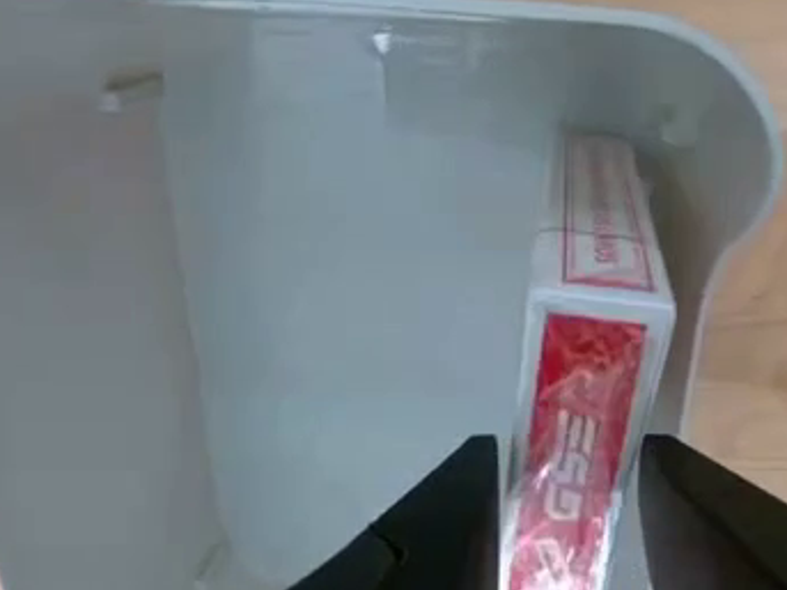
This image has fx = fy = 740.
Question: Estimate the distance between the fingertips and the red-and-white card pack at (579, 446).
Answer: 9 millimeters.

